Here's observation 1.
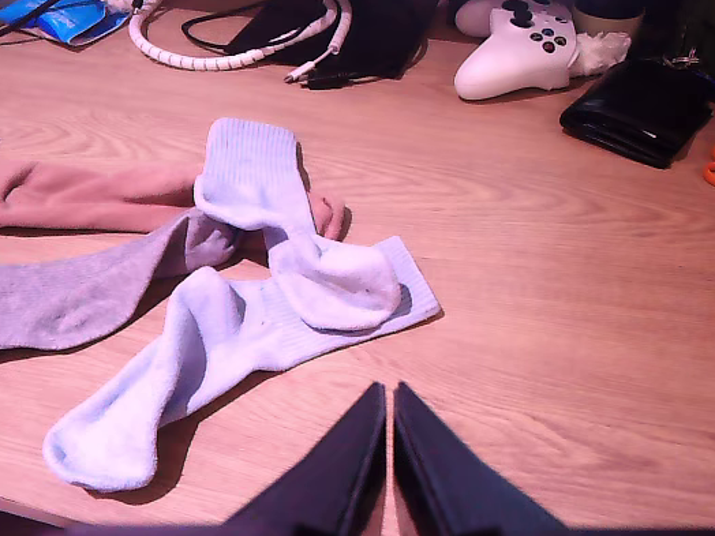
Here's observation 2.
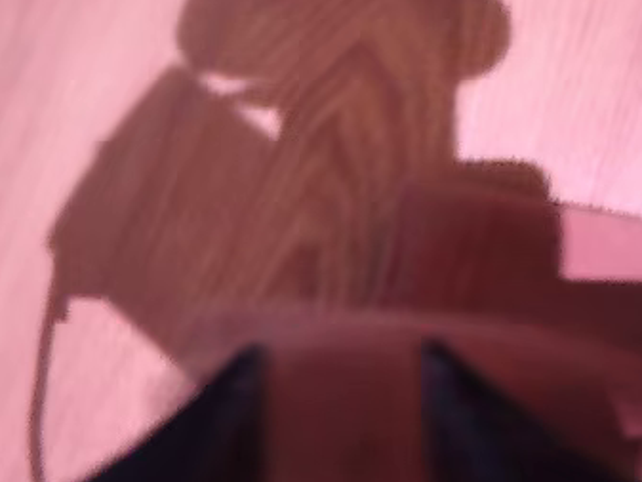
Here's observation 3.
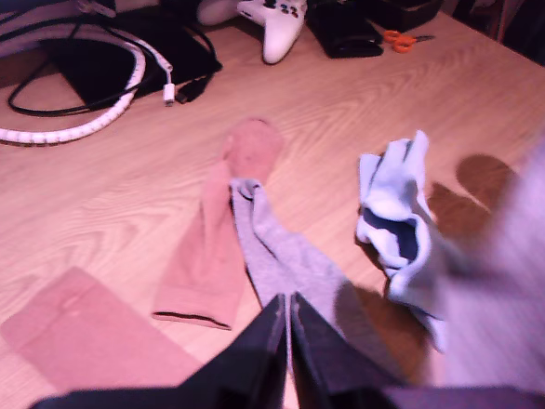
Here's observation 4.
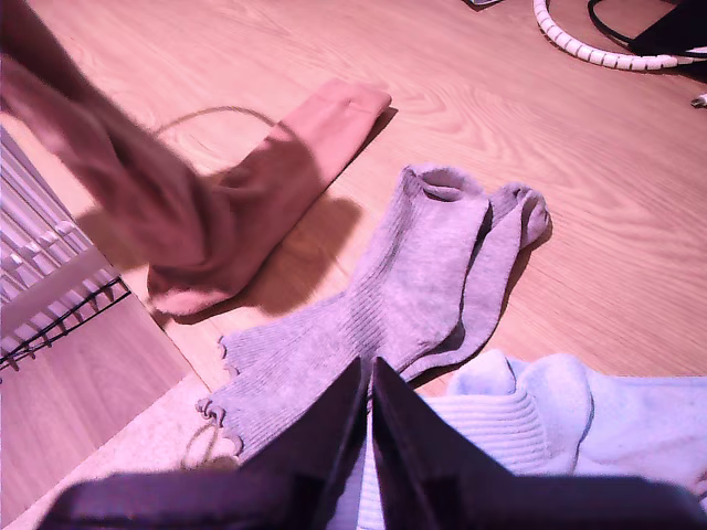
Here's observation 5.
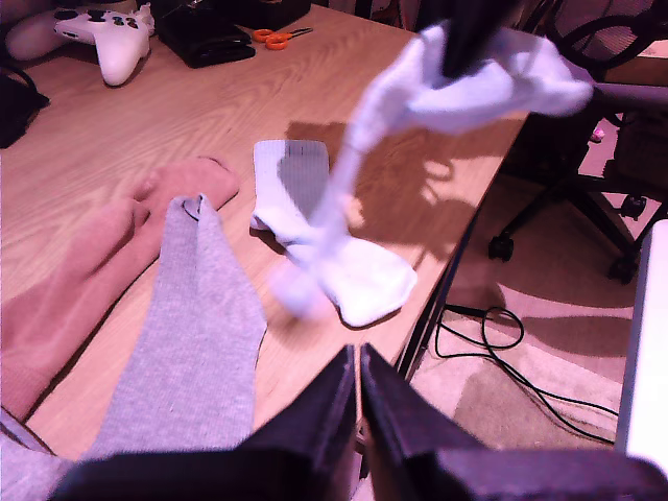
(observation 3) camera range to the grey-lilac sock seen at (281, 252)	14.8 in
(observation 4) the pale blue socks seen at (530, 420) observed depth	9.1 in
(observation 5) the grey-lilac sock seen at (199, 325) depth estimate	12.3 in
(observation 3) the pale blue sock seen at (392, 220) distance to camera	15.9 in
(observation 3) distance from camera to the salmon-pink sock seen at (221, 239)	14.9 in
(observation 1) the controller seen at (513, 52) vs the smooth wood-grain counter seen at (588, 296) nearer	The smooth wood-grain counter
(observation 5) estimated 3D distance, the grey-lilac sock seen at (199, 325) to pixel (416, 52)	8.3 in
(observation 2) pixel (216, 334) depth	10.4 in
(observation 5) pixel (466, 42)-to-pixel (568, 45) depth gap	37.9 in
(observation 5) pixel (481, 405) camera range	44.5 in
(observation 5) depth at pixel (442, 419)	3.5 in
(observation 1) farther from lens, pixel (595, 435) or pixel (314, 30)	Pixel (314, 30)
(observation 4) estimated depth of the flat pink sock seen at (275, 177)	15.7 in
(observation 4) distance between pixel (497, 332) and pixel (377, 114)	8.4 in
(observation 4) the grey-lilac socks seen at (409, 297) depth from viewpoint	12.3 in
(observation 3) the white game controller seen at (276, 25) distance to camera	22.8 in
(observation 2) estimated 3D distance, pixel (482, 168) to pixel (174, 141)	3.8 in
